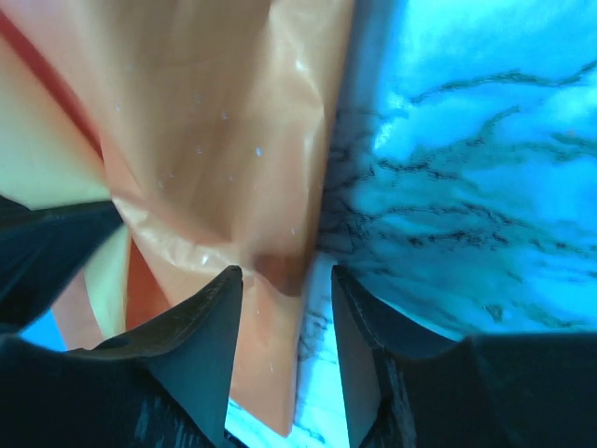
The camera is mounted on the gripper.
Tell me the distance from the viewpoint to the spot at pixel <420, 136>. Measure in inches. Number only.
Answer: 4.1
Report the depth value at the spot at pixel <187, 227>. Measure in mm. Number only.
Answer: 160
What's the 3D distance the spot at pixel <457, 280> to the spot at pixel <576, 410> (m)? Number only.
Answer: 0.094
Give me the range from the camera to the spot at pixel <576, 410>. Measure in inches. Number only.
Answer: 1.2
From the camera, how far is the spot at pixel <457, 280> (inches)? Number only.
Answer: 4.7
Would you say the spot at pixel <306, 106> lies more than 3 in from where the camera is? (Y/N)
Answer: Y
